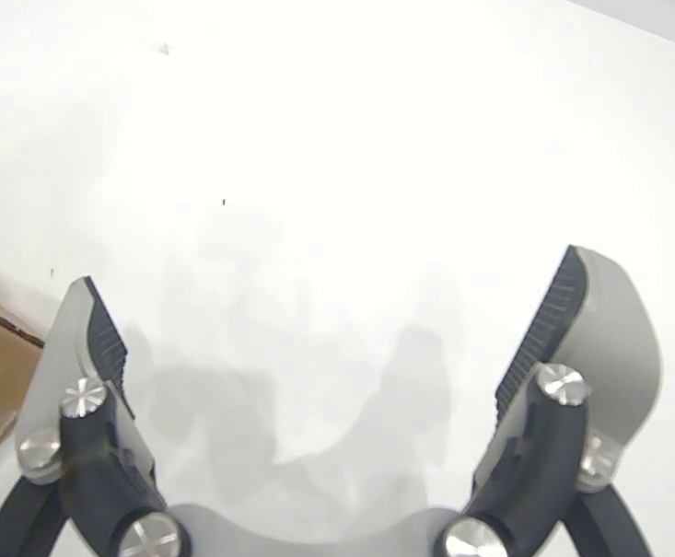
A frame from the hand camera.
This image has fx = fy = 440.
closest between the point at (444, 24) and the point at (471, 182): The point at (471, 182)
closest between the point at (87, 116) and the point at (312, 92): The point at (87, 116)
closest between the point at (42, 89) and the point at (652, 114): The point at (42, 89)
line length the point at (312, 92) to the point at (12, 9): 18 cm
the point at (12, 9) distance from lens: 22 cm
